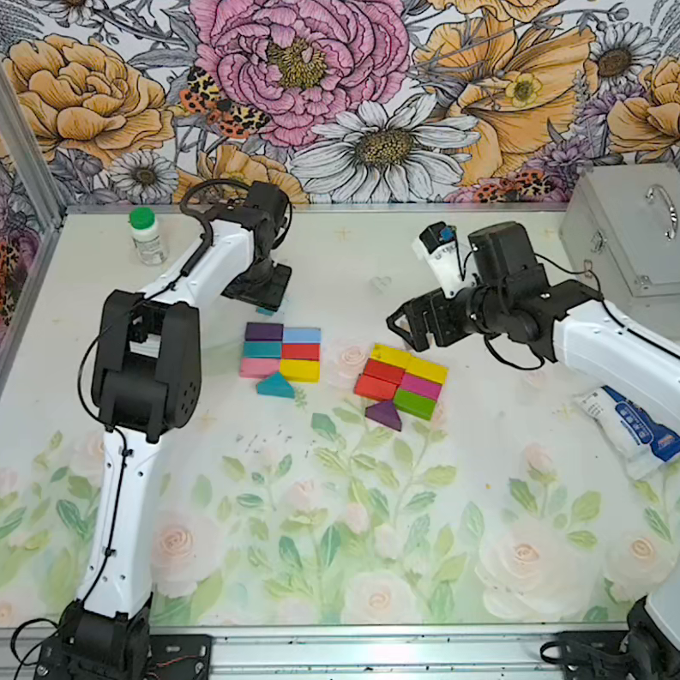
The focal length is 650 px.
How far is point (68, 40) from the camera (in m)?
1.009
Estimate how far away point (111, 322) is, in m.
0.630
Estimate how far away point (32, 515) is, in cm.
87.3
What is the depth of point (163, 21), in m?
0.985
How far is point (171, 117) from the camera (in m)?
1.121
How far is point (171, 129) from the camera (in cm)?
113.8
